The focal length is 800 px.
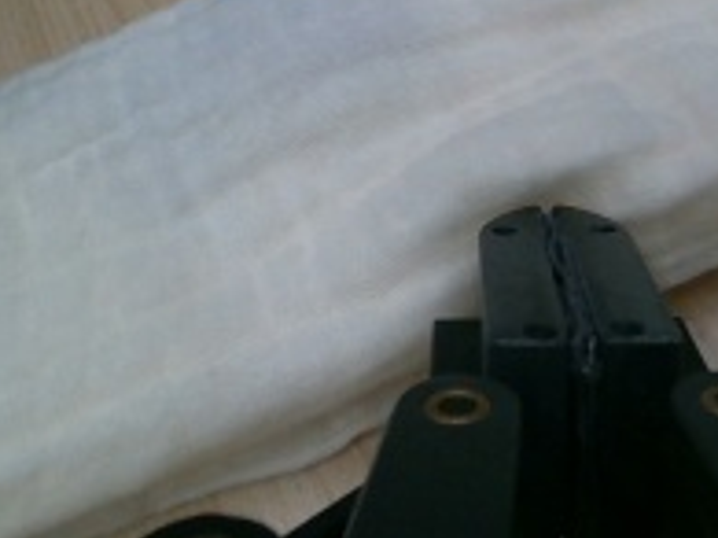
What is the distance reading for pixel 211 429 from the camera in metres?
0.09

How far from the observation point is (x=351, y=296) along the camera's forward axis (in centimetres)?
8.8

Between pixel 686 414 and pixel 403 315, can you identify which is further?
pixel 403 315

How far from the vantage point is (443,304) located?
86 mm

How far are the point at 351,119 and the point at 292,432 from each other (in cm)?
3.6

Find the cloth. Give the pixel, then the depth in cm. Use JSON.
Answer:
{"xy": [436, 186], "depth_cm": 8.9}

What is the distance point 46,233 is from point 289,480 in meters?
0.04

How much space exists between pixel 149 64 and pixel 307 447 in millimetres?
51

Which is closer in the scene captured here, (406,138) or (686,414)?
(686,414)

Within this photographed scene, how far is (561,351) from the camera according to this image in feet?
0.23

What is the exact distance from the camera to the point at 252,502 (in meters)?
0.09

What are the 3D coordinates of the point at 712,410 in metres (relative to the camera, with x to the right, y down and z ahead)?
(0.030, 0.012, 0.065)

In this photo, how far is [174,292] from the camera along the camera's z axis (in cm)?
9.0

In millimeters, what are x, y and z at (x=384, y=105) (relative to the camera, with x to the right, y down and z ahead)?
(3, -19, 94)

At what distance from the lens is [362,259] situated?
8.8 centimetres

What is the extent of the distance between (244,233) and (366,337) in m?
0.02

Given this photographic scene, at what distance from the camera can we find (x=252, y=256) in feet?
0.30
